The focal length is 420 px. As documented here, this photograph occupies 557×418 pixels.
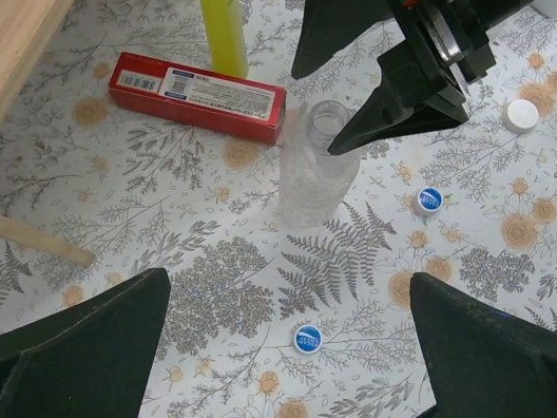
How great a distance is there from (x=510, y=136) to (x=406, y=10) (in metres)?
0.406

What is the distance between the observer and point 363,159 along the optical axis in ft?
1.557

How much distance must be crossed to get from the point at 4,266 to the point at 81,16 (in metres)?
0.313

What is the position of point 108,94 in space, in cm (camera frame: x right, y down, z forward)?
(-19.9, -13.3, 49.4)

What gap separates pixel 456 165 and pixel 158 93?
1.120ft

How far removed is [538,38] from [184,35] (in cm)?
44.8

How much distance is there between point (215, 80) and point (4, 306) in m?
0.322

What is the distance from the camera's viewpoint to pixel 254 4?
1.744 ft

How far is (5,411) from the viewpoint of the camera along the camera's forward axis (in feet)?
0.215

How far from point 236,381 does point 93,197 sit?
0.251 metres

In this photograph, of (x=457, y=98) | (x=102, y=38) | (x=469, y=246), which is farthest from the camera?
(x=102, y=38)

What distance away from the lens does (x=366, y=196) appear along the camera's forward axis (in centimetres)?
46.3

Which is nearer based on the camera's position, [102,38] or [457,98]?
[457,98]

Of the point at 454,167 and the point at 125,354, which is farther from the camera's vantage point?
the point at 454,167

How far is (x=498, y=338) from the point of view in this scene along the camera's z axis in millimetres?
83

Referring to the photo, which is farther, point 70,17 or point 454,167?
point 70,17

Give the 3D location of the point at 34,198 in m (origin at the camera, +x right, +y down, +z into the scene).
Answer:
(-0.267, -0.011, 0.459)

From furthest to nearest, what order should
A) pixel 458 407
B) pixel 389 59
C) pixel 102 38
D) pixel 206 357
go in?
pixel 102 38, pixel 206 357, pixel 389 59, pixel 458 407

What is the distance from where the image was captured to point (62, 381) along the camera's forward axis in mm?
80

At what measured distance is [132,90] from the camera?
1.476 ft

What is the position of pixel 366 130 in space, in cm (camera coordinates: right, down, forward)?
(4.6, -4.1, 21.8)

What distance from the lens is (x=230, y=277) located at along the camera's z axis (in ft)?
1.432

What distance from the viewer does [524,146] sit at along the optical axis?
482 mm
